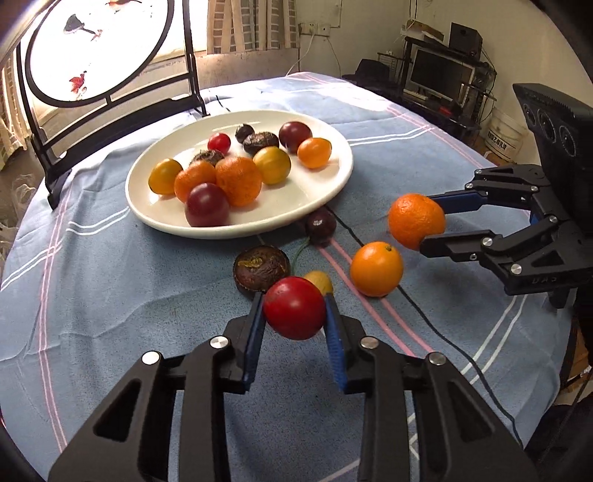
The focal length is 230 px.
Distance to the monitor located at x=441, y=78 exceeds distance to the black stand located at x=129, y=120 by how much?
588 mm
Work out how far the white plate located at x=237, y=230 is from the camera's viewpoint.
152 mm
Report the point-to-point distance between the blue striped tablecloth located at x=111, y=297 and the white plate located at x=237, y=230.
128 mm
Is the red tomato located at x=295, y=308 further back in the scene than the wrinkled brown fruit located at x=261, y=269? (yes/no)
No
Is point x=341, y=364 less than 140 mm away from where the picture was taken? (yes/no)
Yes
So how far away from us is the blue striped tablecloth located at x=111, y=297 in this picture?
144 mm
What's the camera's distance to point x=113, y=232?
192 mm
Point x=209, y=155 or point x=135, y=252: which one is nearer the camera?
Point x=135, y=252
